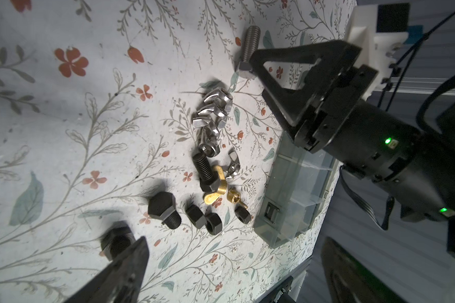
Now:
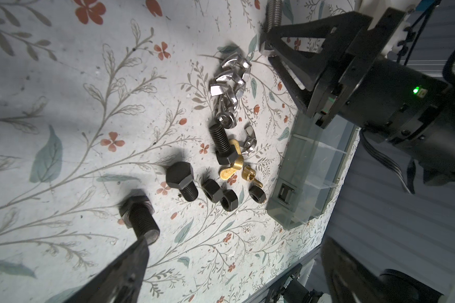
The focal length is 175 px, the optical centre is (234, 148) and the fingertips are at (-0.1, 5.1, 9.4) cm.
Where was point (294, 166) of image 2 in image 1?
[280, 184]
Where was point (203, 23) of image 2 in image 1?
[185, 63]
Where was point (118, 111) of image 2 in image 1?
[100, 151]
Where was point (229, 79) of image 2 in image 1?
[211, 113]
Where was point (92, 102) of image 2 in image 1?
[74, 146]
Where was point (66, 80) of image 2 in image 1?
[48, 128]
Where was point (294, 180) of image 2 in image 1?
[280, 197]
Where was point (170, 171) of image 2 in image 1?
[152, 202]
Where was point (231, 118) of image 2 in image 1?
[213, 149]
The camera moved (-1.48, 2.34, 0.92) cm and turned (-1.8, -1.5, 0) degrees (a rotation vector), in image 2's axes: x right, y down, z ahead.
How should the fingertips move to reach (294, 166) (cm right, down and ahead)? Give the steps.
In image 1: (280, 184)
Lens distortion: small, but non-square pixels can throw off triangulation
Depth ≈ 29.4 cm
Right of the camera = (x − centre x) × depth ÷ focal length = (294 − 234) × 29.4 ÷ 175 = 10.1 cm
Down from the camera = (y − centre y) × depth ÷ focal length = (166 − 148) × 29.4 ÷ 175 = 3.0 cm
Offset = (right, down, depth) − fingertips = (10.1, 3.0, 29.4) − (-0.1, 5.1, 9.4) = (10.2, -2.1, 20.0) cm
Between the fingers? no
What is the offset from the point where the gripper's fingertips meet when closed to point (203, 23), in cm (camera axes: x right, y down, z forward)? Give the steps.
In image 1: (185, 63)
Lens distortion: small
Without the rotation = (185, 63) rotated by (1.8, 1.5, 0) degrees = (189, 57)
Shift in y = 57 − 23 = 34 px
Pixels from centre = 57 − 148 = -91 px
Depth = (focal length × move down − pixels from centre × move ahead) ÷ shift = (175 × 2.34 − (-91) × 0.92) ÷ 34 = (409.5 − (-83.72)) ÷ 34 = 493.22 ÷ 34 = 14.5 cm
Right of the camera ≈ -2.6 cm
Down from the camera ≈ -9.8 cm
Offset = (right, down, depth) − fingertips = (-2.6, -9.8, 14.5) − (-0.1, 5.1, 9.4) = (-2.5, -14.9, 5.1) cm
Between the fingers? no
